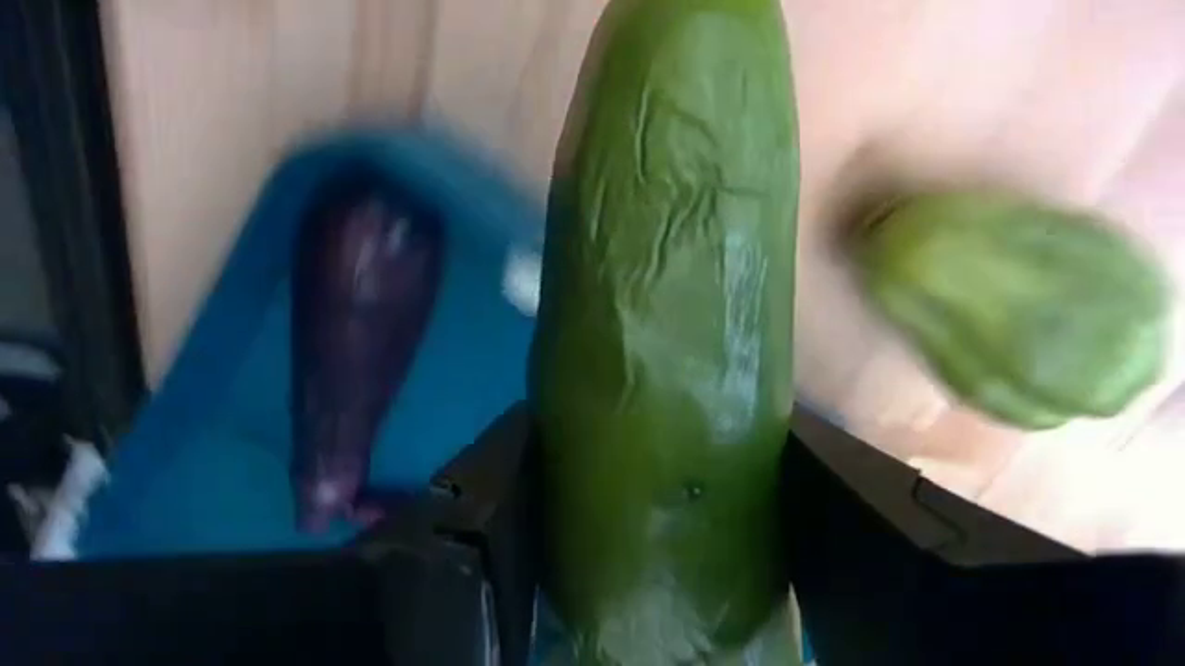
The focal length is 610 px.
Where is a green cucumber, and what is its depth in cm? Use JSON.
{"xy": [669, 278], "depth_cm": 8.1}
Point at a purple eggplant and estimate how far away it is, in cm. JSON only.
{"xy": [361, 333], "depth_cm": 18.9}
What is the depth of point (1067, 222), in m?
0.18
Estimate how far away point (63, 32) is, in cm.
18.1
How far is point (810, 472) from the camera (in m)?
0.08
